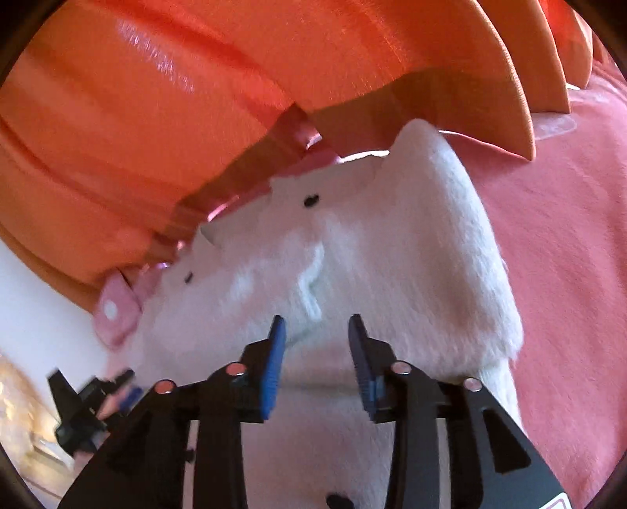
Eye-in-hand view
Relative to the camera, the spot at pixel 138,194 sits at a depth of 31.6 centimeters.
In this photo, of the spot at pixel 411,391 and the spot at pixel 196,169, the more distant one is the spot at pixel 196,169.
Seen from the camera, the spot at pixel 143,316 lies at a depth of 39.9 centimeters.
Measured from the camera, the spot at pixel 428,202 is 13.3 centimeters away.
Ranking the spot at pixel 517,280 and the spot at pixel 394,403 by depth, the farther comes out as the spot at pixel 517,280.
A string stretched from the spot at pixel 428,202 to the spot at pixel 394,403 would measure 11.6 centimeters.
Measured point to point, the spot at pixel 517,280 and the spot at pixel 143,316 are 55.7 centimeters apart.
